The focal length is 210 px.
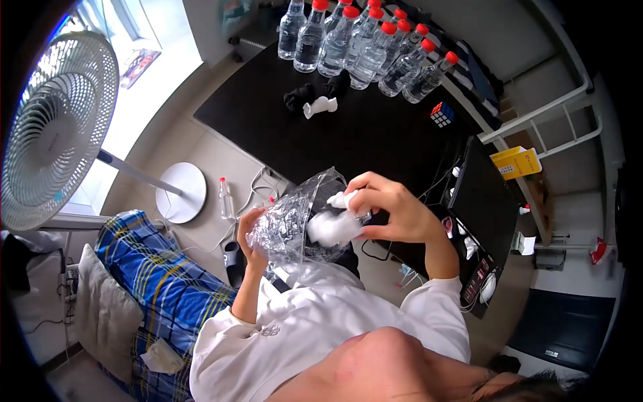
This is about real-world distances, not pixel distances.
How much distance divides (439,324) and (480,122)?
1.619 m

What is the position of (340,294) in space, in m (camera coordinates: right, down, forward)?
(0.067, 0.215, 0.522)

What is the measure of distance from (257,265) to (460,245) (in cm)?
58.7

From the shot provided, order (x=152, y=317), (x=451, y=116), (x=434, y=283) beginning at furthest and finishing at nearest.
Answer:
(x=152, y=317) → (x=451, y=116) → (x=434, y=283)

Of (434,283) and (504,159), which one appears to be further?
(504,159)

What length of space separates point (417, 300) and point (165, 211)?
1.287 metres

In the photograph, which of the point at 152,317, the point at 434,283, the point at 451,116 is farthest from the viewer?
the point at 152,317

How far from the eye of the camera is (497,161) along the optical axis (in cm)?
51.4

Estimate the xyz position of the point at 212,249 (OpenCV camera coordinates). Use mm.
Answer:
(-587, 200, 1059)

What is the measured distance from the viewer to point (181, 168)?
38.96 inches

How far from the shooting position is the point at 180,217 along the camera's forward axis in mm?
1007

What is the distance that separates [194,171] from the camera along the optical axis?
102.3cm

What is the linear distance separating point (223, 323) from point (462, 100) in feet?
5.737

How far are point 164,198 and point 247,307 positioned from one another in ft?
3.165

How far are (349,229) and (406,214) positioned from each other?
0.261ft

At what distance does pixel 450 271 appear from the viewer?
0.350 meters

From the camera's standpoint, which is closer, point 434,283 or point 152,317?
point 434,283

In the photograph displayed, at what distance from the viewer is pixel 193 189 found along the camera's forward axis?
1.012m

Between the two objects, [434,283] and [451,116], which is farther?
[451,116]

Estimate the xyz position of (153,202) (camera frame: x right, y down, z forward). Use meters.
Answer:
(-1.010, -0.069, 0.988)

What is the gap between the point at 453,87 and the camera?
972 mm

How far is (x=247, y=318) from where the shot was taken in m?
0.425

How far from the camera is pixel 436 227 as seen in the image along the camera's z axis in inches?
10.37
